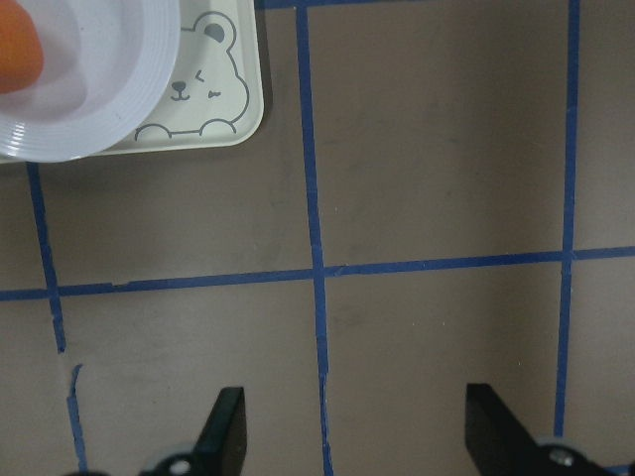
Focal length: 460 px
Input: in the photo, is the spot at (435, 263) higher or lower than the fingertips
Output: In the photo, the spot at (435, 263) appears higher than the fingertips.
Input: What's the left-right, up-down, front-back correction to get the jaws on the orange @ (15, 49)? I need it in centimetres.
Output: Estimate: 24.7 cm left, 18.6 cm up and 20.9 cm forward.
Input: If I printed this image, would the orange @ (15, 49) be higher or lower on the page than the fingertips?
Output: The orange @ (15, 49) is higher in the image.
